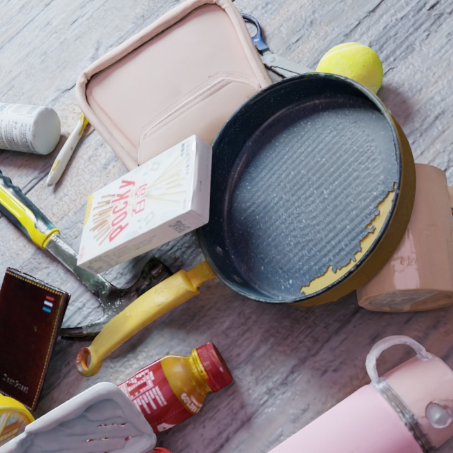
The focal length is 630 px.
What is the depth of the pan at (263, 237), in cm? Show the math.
Opposite edges: (278, 81), (90, 376)
Actual size: about 30.6 cm
Size in the image = sqrt((278 - 90)^2 + (376 - 81)^2) = 350 px
Depth = focal length * actual size / size in the image = 630 * 30.6 / 350 = 55.1 cm
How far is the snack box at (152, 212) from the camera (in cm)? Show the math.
Opposite edges: (79, 246), (211, 170)
Actual size: about 14.4 cm
Size in the image = sqrt((211 - 79)^2 + (246 - 170)^2) = 152 px
Depth = focal length * actual size / size in the image = 630 * 14.4 / 152 = 59.7 cm
